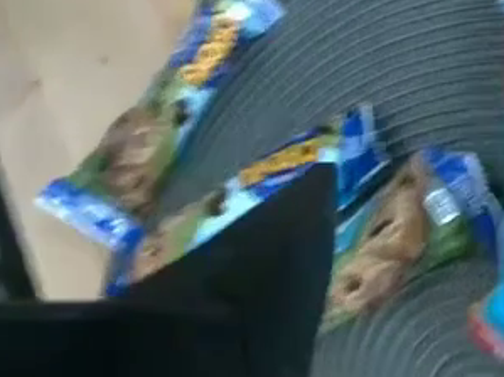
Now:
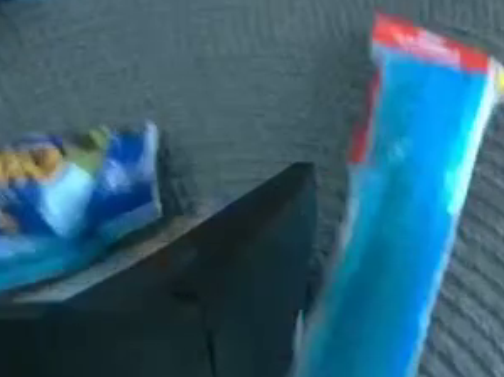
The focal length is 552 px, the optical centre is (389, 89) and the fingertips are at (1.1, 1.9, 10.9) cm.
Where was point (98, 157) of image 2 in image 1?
[338, 137]
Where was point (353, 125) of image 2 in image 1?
[503, 65]
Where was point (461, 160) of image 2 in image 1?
out of view
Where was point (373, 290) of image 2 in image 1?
out of view
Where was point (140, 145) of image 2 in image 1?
[360, 124]
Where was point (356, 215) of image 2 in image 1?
out of view
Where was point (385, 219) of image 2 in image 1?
out of view
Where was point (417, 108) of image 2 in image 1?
out of view
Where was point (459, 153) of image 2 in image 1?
out of view
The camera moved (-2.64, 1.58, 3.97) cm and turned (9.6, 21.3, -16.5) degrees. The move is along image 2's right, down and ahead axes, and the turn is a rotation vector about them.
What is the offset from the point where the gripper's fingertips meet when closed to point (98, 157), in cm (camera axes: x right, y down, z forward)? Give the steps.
Match in image 1: (338, 137)
Lens distortion: small
Corrected for the turn = (338, 137) rotated by (-9.6, -21.3, 16.5) degrees = (82, 192)
Parallax in y = 192 - 157 = 35 px
Pixels from centre = 192 - 89 = 103 px
Depth = (focal length * move down - pixels from centre * move ahead) / parallax = (552 * 1.58 - 103 * 3.97) / 35 = (872.16 - 408.91) / 35 = 463.25 / 35 = 13.2 cm
Right of the camera = (x - centre x) * depth / focal length = (98 - 389) * 13.2 / 552 = -7.0 cm
Down from the camera = (y - centre y) * depth / focal length = (157 - 89) * 13.2 / 552 = 1.6 cm
From the fingertips = (right, down, depth) - fingertips = (-7.0, 1.6, 13.2) - (1.1, 1.9, 10.9) = (-8.1, -0.3, 2.3) cm
Is that point where the fingertips would close? no
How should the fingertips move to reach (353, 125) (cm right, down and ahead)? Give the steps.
Match in image 1: (503, 65)
Lens distortion: small
Corrected for the turn = (503, 65) rotated by (-9.6, -21.3, 16.5) degrees = (286, 161)
Parallax in x = 286 - 353 = -67 px
Pixels from centre = 286 - 389 = -103 px
Depth = (focal length * move right - pixels from centre * move ahead) / parallax = (552 * (-2.64) - (-103) * 3.97) / (-67) = (-1457.28 - (-408.91)) / (-67) = -1048.37 / (-67) = 15.6 cm
Right of the camera = (x - centre x) * depth / focal length = (353 - 389) * 15.6 / 552 = -1.0 cm
Down from the camera = (y - centre y) * depth / focal length = (125 - 89) * 15.6 / 552 = 1.0 cm
From the fingertips = (right, down, depth) - fingertips = (-1.0, 1.0, 15.6) - (1.1, 1.9, 10.9) = (-2.1, -0.9, 4.7) cm
Is that point where the fingertips would close? no
